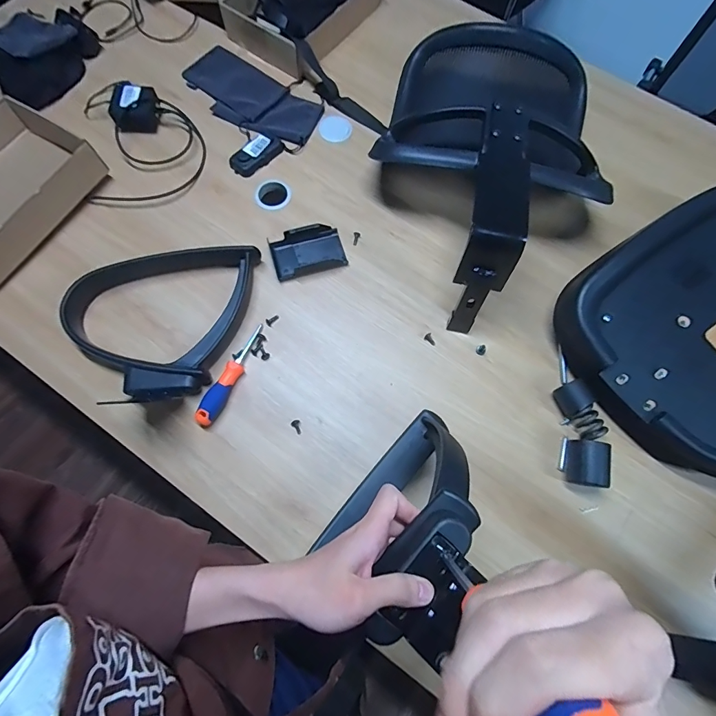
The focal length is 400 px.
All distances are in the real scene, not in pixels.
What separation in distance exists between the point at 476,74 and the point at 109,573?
1.01m

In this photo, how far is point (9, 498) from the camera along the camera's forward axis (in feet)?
0.96

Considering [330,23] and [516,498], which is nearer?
[516,498]

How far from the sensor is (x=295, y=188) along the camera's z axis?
0.78 meters

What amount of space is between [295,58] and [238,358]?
655mm

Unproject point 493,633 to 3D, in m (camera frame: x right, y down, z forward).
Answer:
(0.055, 0.111, 0.161)

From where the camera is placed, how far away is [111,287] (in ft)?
2.23

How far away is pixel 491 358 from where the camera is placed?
2.248ft

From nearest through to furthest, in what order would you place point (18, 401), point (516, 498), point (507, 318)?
point (516, 498) → point (507, 318) → point (18, 401)

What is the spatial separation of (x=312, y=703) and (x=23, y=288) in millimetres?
791

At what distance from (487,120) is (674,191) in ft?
1.50

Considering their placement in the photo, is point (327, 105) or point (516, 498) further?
point (327, 105)

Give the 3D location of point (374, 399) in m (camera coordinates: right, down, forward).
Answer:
(0.027, 0.069, 0.656)

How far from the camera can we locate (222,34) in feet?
2.98

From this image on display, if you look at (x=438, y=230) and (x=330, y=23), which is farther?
(x=330, y=23)

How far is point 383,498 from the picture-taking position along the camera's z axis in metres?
0.33

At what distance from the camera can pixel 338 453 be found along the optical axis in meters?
0.63

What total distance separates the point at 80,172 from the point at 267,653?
0.80 m

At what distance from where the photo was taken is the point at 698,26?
1009 millimetres

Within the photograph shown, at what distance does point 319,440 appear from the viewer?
2.082 ft

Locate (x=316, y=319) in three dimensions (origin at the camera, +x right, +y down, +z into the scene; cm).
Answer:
(-7.3, -6.7, 69.8)

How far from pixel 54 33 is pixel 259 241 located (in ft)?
2.23

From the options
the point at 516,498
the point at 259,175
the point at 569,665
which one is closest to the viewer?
the point at 569,665
